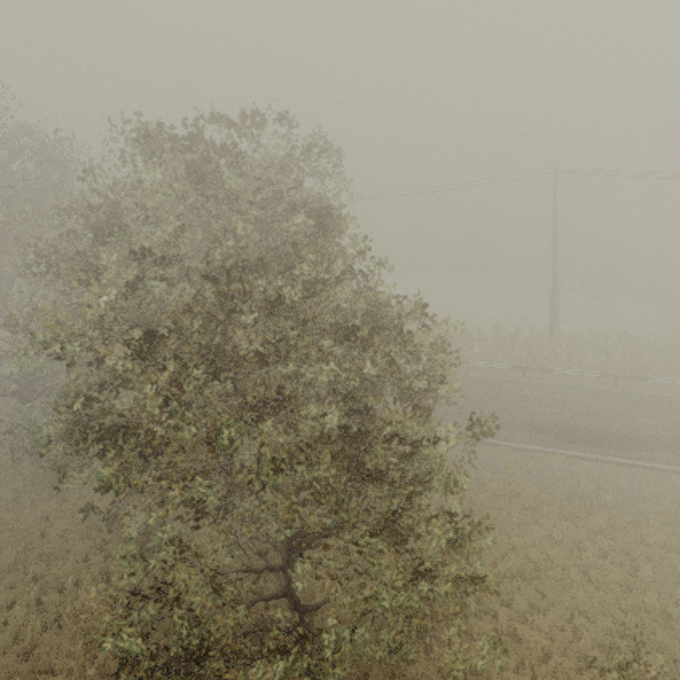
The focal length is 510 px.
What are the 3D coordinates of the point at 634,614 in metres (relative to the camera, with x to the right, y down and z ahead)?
(9.01, 8.20, 16.43)

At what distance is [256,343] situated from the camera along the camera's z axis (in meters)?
9.71

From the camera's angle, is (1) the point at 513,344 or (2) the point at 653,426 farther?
(1) the point at 513,344

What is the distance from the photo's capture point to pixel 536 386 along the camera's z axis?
30009 millimetres

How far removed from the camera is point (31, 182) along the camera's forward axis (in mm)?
24976

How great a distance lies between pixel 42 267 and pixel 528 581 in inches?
715

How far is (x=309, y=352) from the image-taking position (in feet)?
32.4

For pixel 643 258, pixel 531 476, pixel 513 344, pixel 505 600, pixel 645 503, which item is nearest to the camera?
pixel 505 600

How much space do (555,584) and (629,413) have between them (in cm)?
1259

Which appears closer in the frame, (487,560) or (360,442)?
(360,442)

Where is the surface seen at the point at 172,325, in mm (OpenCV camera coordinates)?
(-3055, -344, 9659)

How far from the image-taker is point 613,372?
103ft

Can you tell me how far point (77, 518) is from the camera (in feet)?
73.8

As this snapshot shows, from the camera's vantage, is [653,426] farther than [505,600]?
Yes

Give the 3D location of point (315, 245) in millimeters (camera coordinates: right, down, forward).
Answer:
(-608, -2609, 13506)

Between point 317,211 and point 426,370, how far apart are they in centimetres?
477

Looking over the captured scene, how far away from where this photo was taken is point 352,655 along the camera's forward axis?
13.6 m

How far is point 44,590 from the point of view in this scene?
19.7 metres

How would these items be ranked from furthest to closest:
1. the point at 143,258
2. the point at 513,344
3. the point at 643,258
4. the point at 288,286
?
the point at 643,258, the point at 513,344, the point at 143,258, the point at 288,286
